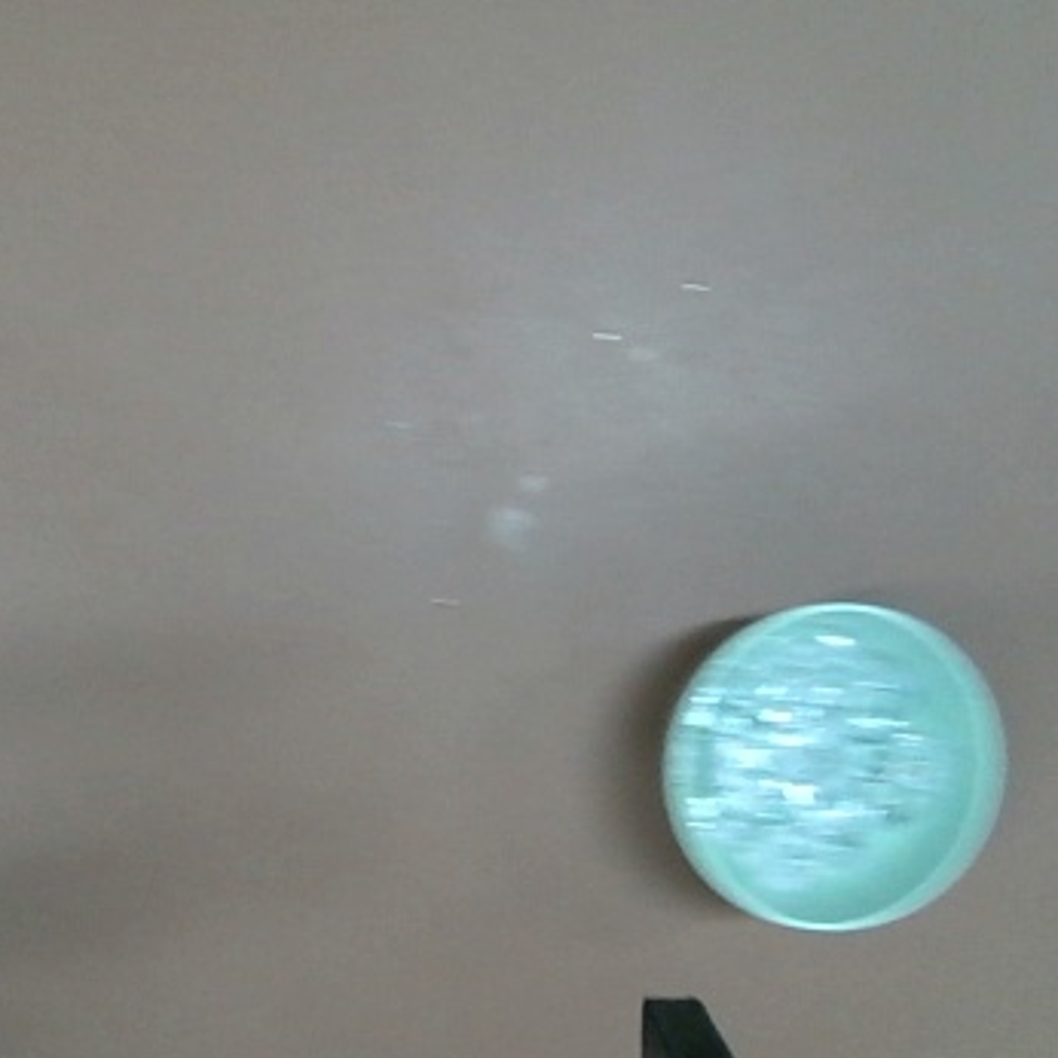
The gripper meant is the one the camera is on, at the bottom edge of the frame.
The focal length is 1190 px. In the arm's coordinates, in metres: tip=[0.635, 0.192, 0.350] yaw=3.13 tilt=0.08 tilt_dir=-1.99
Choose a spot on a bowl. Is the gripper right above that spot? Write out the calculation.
Bowl: at (961, 830)
Where the gripper would land: (321, 699)
Offset right in the image: about 0.267 m
Offset up in the image: about -0.056 m
Image right, in the arm's axes = (cos(yaw), sin(yaw)) = (cos(3.13), sin(3.13)) = (-1.000, 0.012)
Image up, in the arm's axes = (-sin(yaw), cos(yaw)) = (-0.012, -1.000)
Move = offset right * image right + offset up * image up = 0.267 * (-1.000, 0.012) + (-0.056) * (-0.012, -1.000) = (-0.266, 0.059) m
New position = tip + move = (0.635, 0.192) + (-0.266, 0.059) = (0.369, 0.251) m
Length of the move = sqrt((-0.266)^2 + 0.059^2) = 0.272 m
Lined up (within 0.02 m)? 0.272 >= 0.02, so no
